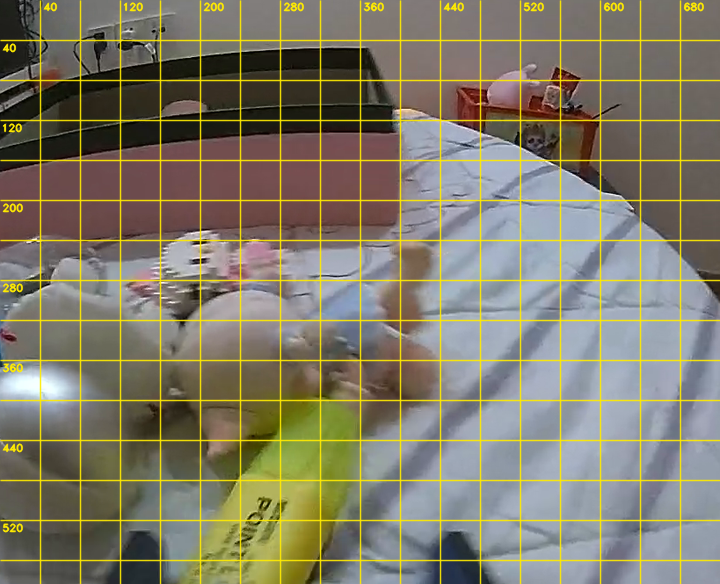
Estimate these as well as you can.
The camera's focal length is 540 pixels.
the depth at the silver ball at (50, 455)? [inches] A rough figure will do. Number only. 4
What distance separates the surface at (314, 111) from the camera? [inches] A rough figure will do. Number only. 9
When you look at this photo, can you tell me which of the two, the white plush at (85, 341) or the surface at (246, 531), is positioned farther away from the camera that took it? white plush at (85, 341)
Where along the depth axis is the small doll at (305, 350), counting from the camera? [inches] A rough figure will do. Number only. 5
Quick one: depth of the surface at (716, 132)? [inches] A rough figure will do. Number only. 54
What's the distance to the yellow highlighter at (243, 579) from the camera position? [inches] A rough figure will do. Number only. 4
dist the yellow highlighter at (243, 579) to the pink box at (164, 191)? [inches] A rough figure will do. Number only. 8
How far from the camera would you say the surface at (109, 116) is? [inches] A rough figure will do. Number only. 17
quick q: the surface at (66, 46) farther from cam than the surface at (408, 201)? Yes
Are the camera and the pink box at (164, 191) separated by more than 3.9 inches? Yes
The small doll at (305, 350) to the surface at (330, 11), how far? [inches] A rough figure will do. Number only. 53
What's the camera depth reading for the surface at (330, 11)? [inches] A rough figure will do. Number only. 49
